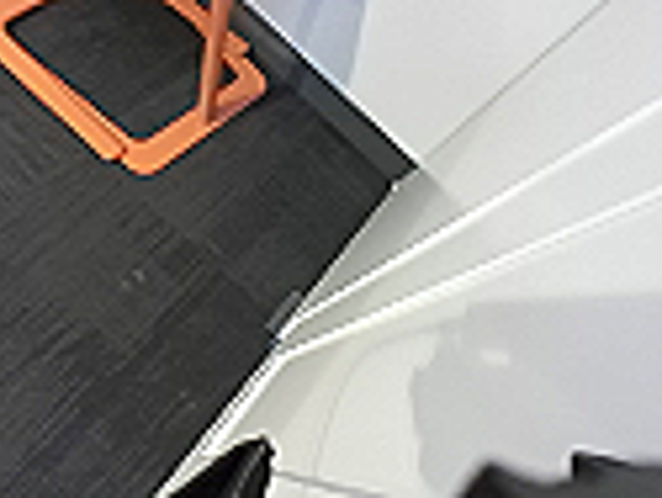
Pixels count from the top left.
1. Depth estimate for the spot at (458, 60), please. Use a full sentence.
Relative to the camera, the spot at (458, 60) sits at a depth of 931 mm.
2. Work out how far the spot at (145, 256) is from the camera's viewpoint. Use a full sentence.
The distance from the camera to the spot at (145, 256) is 913 mm.
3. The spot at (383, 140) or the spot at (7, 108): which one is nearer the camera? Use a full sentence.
From the camera's viewpoint, the closer of the spot at (383, 140) and the spot at (7, 108) is the spot at (7, 108).
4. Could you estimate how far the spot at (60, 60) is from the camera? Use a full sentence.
The spot at (60, 60) sits 975 mm from the camera.
